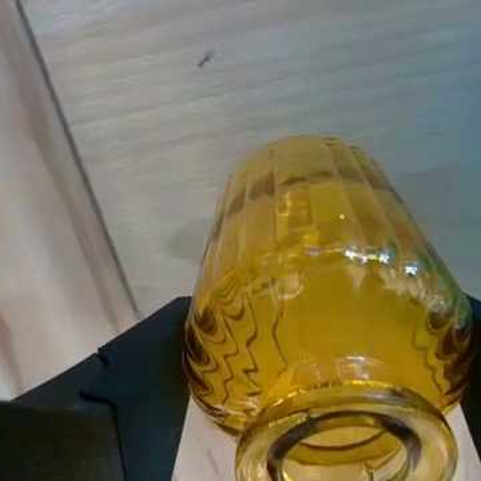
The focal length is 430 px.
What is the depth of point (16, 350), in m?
0.276
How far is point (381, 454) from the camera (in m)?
0.078
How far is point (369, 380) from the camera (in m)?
0.072
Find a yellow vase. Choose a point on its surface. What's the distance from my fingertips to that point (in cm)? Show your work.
Where the fingertips would meet: pixel (318, 314), depth ≈ 10.9 cm
Yellow vase: pixel (328, 352), depth ≈ 7.4 cm
Forward = object depth − fingertip depth = 7.4 − 10.9 = -3.5 cm
Right of the fingertips ≈ -0.2 cm
Down from the fingertips ≈ 0.0 cm
Straight-line distance = √(forward² + right² + down²) = √((-3.5)² + (-0.2)² + 0.0²) = 3.5 cm
